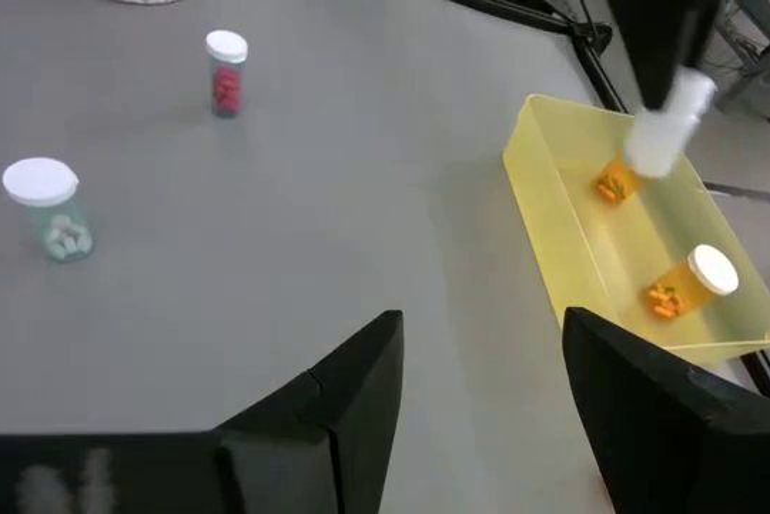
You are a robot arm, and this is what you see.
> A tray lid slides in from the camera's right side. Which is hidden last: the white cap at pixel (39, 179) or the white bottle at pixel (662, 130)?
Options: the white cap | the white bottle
the white cap
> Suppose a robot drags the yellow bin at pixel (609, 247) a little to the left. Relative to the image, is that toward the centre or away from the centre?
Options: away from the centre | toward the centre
toward the centre
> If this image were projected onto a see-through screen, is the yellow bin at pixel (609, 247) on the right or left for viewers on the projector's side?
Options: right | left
right
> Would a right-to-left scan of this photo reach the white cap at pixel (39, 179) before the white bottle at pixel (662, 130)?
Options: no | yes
no
